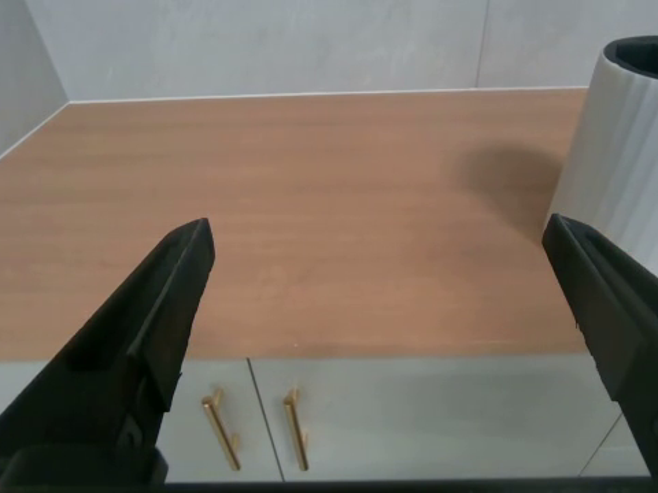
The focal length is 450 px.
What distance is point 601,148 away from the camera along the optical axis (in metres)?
0.372

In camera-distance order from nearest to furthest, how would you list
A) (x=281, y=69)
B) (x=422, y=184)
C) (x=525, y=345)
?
(x=525, y=345) < (x=422, y=184) < (x=281, y=69)

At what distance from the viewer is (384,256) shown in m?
0.465

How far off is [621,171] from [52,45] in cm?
88.7

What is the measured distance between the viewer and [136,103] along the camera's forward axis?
0.828 meters

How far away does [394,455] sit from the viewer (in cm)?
55.0

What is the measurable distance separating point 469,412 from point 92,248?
45.3cm

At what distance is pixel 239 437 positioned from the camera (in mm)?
510

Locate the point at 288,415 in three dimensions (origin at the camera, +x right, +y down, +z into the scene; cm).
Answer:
(-4.0, 17.0, 44.3)

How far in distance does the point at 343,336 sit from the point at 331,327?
14 millimetres

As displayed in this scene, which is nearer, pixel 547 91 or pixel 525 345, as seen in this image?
pixel 525 345

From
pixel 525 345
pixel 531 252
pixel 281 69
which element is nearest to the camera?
pixel 525 345

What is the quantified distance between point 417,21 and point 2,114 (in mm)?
676

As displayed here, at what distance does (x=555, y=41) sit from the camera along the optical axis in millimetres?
754

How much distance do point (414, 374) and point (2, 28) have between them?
795 millimetres

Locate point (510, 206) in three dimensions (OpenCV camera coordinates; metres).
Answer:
(0.221, -0.049, 0.527)

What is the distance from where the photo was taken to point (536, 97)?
782mm

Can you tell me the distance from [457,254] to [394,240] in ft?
0.228

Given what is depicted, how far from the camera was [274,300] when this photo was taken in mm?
425

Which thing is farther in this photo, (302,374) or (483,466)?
(483,466)

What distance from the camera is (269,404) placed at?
0.455 metres

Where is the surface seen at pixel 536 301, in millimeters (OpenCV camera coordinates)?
(196, 53, 407)

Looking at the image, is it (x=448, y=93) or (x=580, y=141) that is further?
(x=448, y=93)
